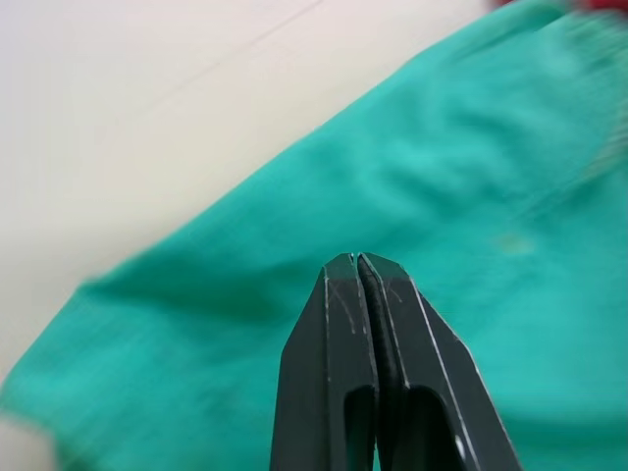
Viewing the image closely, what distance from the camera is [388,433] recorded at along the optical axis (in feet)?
0.202

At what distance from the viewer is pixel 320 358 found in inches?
2.37

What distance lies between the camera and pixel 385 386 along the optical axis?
62 millimetres

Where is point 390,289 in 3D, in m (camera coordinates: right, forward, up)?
(0.014, 0.073, -0.010)

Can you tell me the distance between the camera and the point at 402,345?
0.205 ft

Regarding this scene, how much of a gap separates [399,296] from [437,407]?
21mm

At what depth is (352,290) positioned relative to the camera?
2.80 inches

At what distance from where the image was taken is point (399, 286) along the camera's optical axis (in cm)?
7.4

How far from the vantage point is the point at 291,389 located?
0.191ft

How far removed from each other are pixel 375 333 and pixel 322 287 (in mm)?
13

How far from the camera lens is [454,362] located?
6.1 centimetres

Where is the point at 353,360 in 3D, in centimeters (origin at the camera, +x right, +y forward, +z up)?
(0.6, 5.9, -1.9)

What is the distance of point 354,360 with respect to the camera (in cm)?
6.0

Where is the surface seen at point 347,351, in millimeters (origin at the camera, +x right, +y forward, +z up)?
(5, 60, -18)
